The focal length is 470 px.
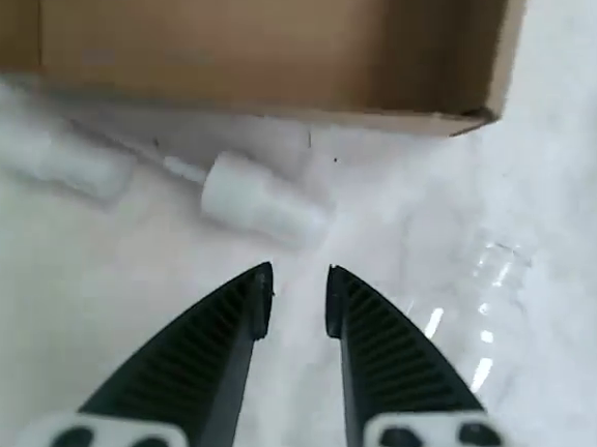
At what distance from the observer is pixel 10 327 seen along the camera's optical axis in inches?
7.28

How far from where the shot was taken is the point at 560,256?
0.520 feet

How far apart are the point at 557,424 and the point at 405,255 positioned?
0.08 m

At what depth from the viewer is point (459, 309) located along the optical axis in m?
0.16

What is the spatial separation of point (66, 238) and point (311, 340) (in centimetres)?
10.0

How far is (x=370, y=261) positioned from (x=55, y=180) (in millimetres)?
120

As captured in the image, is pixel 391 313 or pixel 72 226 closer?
pixel 391 313

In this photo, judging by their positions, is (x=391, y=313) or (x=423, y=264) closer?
(x=391, y=313)

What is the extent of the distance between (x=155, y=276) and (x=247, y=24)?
3.79 inches

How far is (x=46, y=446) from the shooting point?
71mm

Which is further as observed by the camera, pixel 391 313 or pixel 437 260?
pixel 437 260

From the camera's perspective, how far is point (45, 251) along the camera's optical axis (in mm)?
180

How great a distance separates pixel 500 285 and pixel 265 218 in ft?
0.28

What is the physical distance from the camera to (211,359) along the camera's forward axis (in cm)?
9.8

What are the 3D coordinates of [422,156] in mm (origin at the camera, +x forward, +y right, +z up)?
(161, 43, 23)

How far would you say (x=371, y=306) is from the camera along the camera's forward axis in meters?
0.12

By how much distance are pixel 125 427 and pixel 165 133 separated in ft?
0.38

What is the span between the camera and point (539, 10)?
0.15 m

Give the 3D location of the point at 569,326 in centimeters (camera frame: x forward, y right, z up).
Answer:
(16.1, 9.4, -3.6)

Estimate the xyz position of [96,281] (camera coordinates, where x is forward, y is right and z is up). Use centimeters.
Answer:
(17.9, -7.7, -2.2)

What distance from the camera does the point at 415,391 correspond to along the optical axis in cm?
8.8
